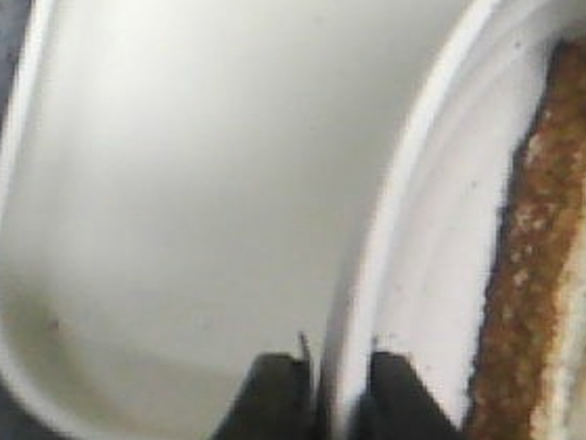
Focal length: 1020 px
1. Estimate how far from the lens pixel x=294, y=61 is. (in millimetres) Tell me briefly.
The camera is separated from pixel x=294, y=61 by 252 millimetres.
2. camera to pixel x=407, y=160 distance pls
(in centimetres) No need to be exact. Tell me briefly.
From the lens, pixel x=407, y=160 is about 12 centimetres away.
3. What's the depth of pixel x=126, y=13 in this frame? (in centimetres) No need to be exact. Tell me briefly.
The depth of pixel x=126, y=13 is 23 centimetres.
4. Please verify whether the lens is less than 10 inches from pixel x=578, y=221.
yes
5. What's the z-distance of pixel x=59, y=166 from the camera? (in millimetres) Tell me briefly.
In this image, the depth of pixel x=59, y=166 is roughly 213 millimetres.
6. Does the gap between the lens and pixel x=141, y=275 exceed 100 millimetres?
yes
